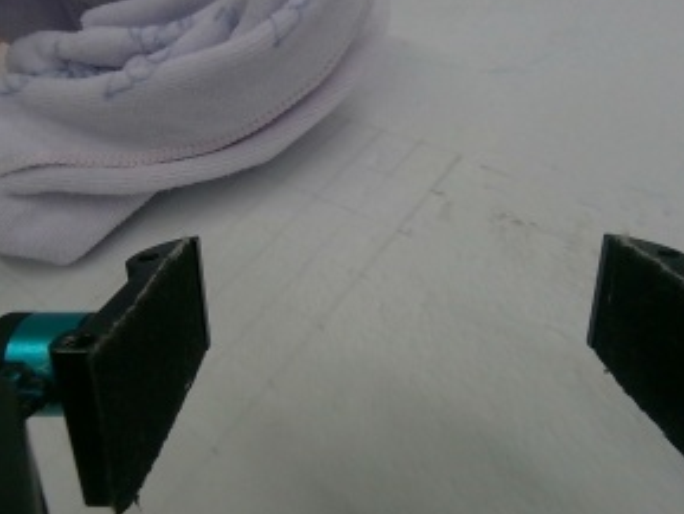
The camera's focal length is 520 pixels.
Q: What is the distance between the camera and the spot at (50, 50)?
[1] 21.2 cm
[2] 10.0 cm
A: 1
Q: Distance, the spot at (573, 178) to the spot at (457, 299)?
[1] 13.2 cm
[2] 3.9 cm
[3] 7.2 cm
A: 3
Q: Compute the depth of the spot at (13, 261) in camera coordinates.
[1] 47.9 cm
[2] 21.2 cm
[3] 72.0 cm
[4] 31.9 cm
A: 2
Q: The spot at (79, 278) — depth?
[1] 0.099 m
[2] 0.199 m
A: 2
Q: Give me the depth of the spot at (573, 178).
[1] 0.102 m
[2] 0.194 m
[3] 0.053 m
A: 2
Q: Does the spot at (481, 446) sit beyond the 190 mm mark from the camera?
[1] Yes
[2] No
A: 2
